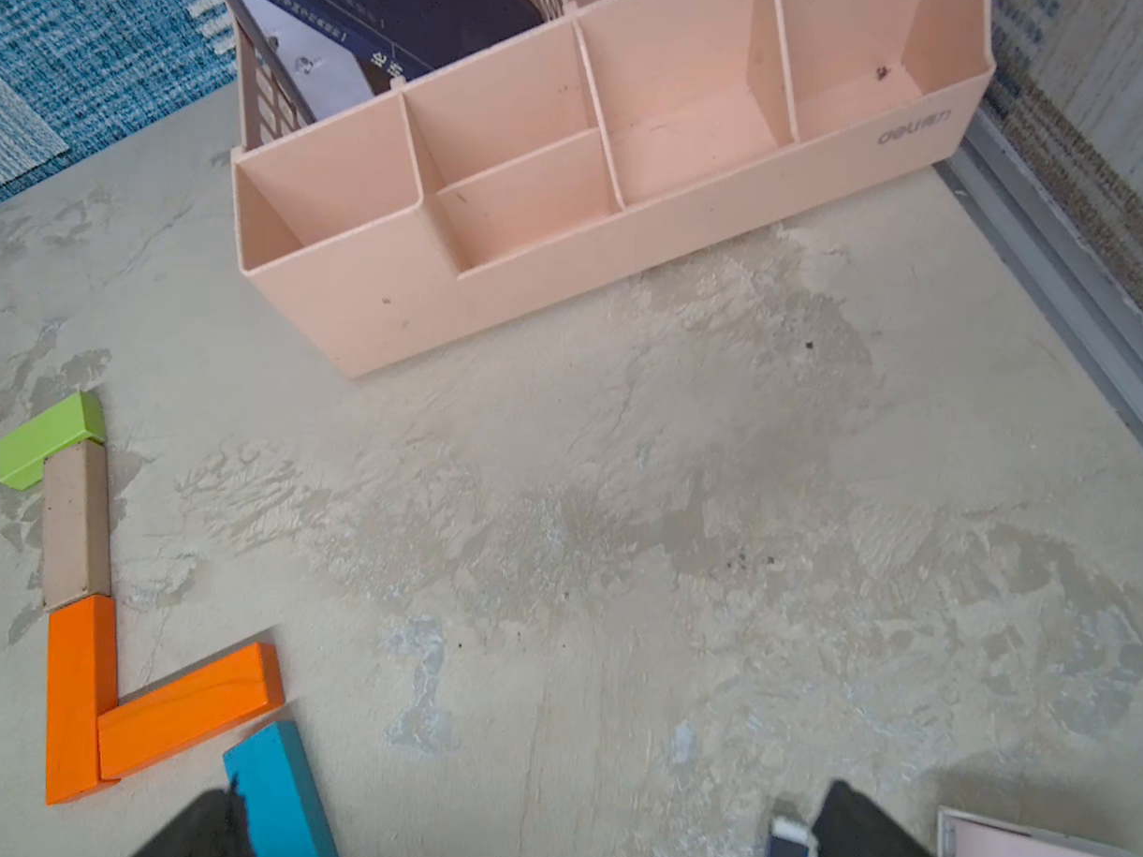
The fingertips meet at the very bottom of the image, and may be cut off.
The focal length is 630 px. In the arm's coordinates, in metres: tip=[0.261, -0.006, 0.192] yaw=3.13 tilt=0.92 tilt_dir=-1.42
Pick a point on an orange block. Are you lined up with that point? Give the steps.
Orange block: pixel (230, 689)
Going straight down, the gripper lands at: (625, 819)
Error right in the picture ≈ -0.181 m
Error up in the picture ≈ 0.049 m
Picture right, in the arm's axes = (cos(yaw), sin(yaw)) = (cos(3.13), sin(3.13)) = (-1.000, 0.012)
Picture up, in the arm's axes = (-sin(yaw), cos(yaw)) = (-0.012, -1.000)
Move = error right * picture right + error up * picture up = -0.181 * (-1.000, 0.012) + 0.049 * (-0.012, -1.000) = (0.180, -0.051) m
New position = tip + move = (0.261, -0.006) + (0.180, -0.051) = (0.441, -0.057) m
Length of the move = sqrt(0.180^2 + (-0.051)^2) = 0.187 m
Lined up (within 0.02 m)? 0.187 >= 0.02, so no
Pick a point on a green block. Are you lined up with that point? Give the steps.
Green block: pixel (67, 421)
Going straight down, the gripper lands at: (625, 819)
Error right in the picture ≈ -0.318 m
Error up in the picture ≈ 0.196 m
Picture right, in the arm's axes = (cos(yaw), sin(yaw)) = (cos(3.13), sin(3.13)) = (-1.000, 0.012)
Picture up, in the arm's axes = (-sin(yaw), cos(yaw)) = (-0.012, -1.000)
Move = error right * picture right + error up * picture up = -0.318 * (-1.000, 0.012) + 0.196 * (-0.012, -1.000) = (0.316, -0.200) m
New position = tip + move = (0.261, -0.006) + (0.316, -0.200) = (0.577, -0.206) m
Length of the move = sqrt(0.316^2 + (-0.200)^2) = 0.374 m
Lined up (within 0.02 m)? 0.374 >= 0.02, so no
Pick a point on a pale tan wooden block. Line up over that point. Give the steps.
Pale tan wooden block: pixel (74, 522)
Going straight down, the gripper lands at: (625, 819)
Error right in the picture ≈ -0.296 m
Error up in the picture ≈ 0.136 m
Picture right, in the arm's axes = (cos(yaw), sin(yaw)) = (cos(3.13), sin(3.13)) = (-1.000, 0.012)
Picture up, in the arm's axes = (-sin(yaw), cos(yaw)) = (-0.012, -1.000)
Move = error right * picture right + error up * picture up = -0.296 * (-1.000, 0.012) + 0.136 * (-0.012, -1.000) = (0.294, -0.140) m
New position = tip + move = (0.261, -0.006) + (0.294, -0.140) = (0.555, -0.146) m
Length of the move = sqrt(0.294^2 + (-0.140)^2) = 0.326 m
Lined up already (within 0.02 m)? 0.326 >= 0.02, so no
